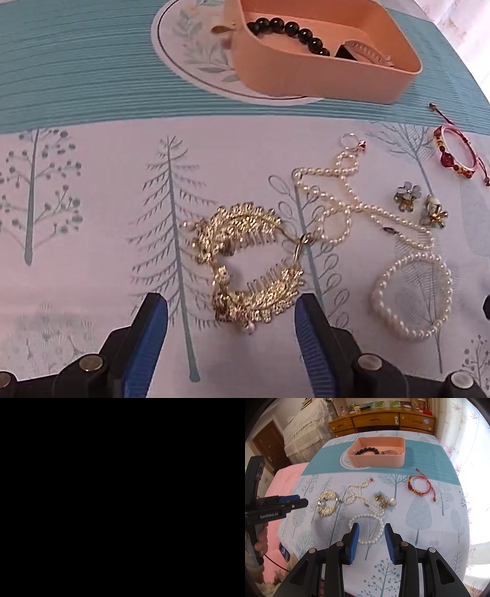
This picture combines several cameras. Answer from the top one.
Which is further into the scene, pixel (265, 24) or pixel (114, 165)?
Pixel (265, 24)
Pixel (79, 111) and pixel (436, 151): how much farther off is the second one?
2.3 inches
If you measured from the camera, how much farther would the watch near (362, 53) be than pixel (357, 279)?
3.7 inches
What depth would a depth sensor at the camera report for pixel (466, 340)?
8.2 inches
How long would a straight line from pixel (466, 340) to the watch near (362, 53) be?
11.7 inches
